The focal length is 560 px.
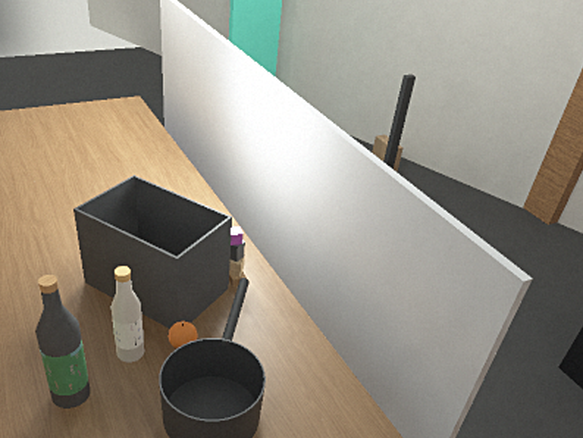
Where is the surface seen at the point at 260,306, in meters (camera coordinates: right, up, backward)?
(-0.081, -0.218, -1.378)

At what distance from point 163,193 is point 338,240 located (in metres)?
0.444

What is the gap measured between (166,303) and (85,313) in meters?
0.213

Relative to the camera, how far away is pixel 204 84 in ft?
6.488

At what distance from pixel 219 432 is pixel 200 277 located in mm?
390

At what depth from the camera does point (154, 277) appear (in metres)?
1.216

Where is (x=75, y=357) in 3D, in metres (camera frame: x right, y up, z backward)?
(-0.405, -0.259, -1.011)

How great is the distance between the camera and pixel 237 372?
1.151 m

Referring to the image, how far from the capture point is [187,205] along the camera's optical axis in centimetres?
135.0

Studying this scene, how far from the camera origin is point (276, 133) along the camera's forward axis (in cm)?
157.1

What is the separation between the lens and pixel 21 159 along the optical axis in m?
1.840

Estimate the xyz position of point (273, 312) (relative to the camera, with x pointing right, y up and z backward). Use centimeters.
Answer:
(-4.8, -23.1, -136.6)

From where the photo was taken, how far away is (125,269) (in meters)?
1.085

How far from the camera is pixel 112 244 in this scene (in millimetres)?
1243

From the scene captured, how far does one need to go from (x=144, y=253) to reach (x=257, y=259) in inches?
15.98

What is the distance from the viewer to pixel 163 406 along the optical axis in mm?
1004

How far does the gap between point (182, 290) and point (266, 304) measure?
0.824 ft
